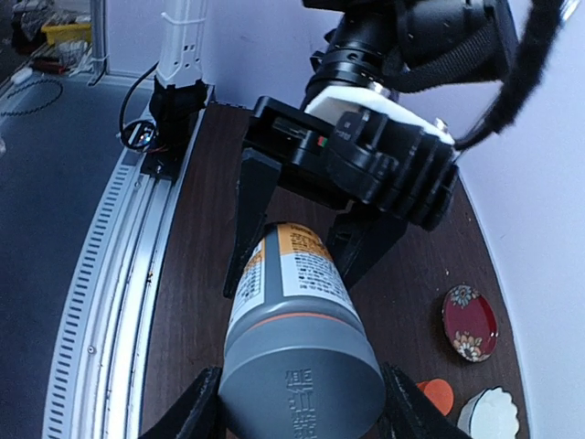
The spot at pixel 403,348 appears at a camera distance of 17.7 inches.
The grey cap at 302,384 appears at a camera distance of 2.9 inches.
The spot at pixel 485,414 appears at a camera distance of 15.9 inches.
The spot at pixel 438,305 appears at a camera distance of 20.6 inches.
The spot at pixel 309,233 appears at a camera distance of 6.2 inches.
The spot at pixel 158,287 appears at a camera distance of 15.5 inches.
